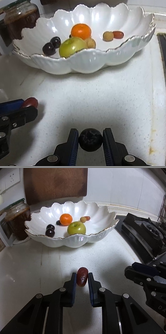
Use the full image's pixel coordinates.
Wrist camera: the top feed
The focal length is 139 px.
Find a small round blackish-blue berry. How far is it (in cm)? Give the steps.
Pixel: (91, 139)
Edge pixels: (90, 127), (90, 152)
Apparent span = 152 - 127 = 25 px
Actual span: about 2.2 cm
Depth = focal length * actual span / apparent span = 139 * 2.2 / 25 = 12.2 cm
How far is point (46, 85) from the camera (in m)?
0.232
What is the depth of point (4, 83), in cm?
26.8
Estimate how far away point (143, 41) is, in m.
0.179
